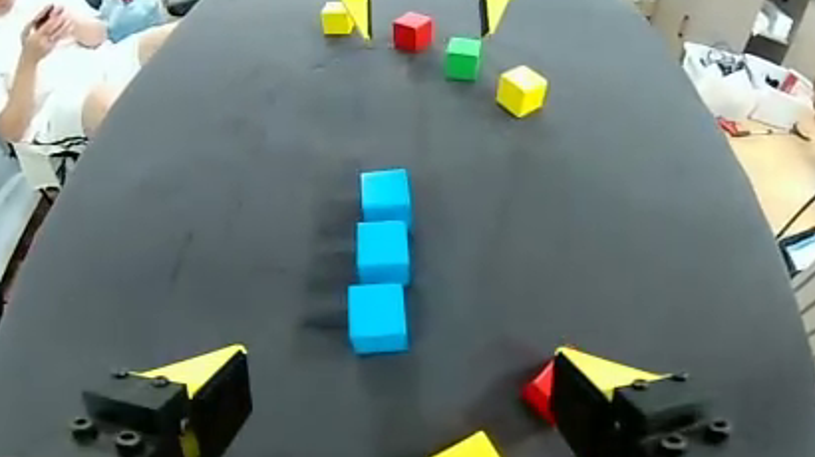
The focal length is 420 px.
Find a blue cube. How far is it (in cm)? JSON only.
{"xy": [376, 306], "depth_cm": 22.0}
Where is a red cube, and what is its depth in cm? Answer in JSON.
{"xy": [412, 28], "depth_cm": 40.2}
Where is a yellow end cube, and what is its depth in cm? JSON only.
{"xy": [523, 92], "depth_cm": 33.3}
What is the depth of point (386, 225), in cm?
25.4
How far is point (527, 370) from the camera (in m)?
0.222
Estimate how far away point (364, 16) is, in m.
0.282
